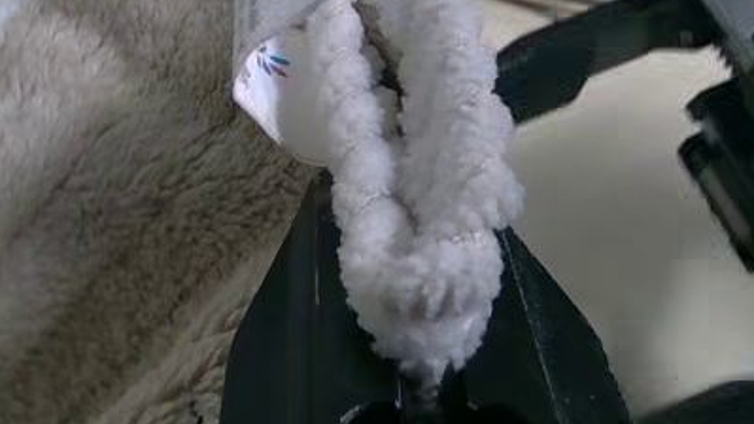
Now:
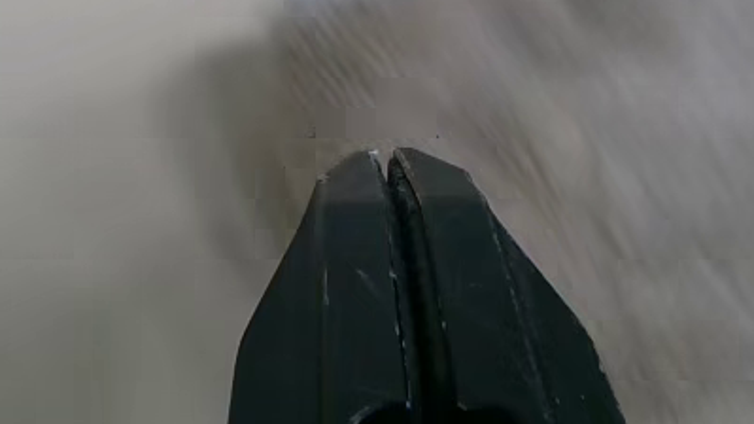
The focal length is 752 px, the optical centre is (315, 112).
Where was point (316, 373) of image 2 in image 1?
on the gripper
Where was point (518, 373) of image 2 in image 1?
on the gripper
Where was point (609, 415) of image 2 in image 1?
on the gripper
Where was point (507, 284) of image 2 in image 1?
on the gripper
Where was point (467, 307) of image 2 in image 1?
on the gripper
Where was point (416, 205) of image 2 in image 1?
on the gripper
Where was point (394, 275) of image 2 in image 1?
on the gripper
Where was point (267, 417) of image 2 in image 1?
on the gripper
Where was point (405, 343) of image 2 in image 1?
on the gripper
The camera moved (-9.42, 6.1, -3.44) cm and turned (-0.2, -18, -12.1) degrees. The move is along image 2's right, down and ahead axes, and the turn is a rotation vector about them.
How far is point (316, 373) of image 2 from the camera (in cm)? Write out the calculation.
Match in image 1: it moves with the camera, so can't triangulate
Depth by eye ~ 6.2 cm
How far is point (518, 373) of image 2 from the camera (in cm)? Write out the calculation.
Match in image 1: it moves with the camera, so can't triangulate
Depth by eye ~ 6.1 cm
